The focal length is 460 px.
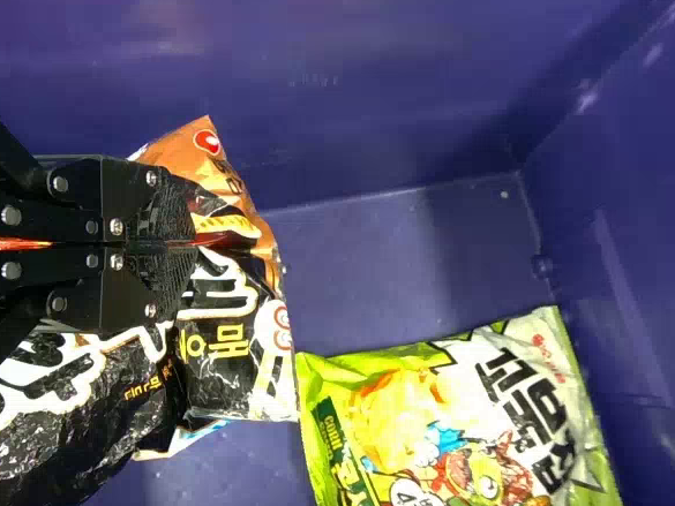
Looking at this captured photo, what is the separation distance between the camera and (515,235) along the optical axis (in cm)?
28.3

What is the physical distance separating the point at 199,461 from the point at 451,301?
0.169 m

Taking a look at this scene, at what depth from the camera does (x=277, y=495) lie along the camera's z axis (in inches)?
9.81

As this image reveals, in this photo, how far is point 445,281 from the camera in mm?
275

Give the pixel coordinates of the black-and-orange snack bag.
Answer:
(229, 342)

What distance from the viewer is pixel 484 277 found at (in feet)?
0.905

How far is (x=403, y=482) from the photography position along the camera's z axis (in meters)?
0.216

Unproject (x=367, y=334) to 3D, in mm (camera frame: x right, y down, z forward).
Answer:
(18, 48, 266)

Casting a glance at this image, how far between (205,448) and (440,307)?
154mm

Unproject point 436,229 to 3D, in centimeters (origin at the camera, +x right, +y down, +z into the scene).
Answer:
(6.2, -1.5, 28.3)

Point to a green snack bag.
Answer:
(470,428)

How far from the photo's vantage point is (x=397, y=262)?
0.911ft

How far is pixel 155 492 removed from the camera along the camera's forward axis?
9.75 inches

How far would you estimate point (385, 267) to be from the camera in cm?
27.7

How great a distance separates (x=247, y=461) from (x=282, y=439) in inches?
0.86
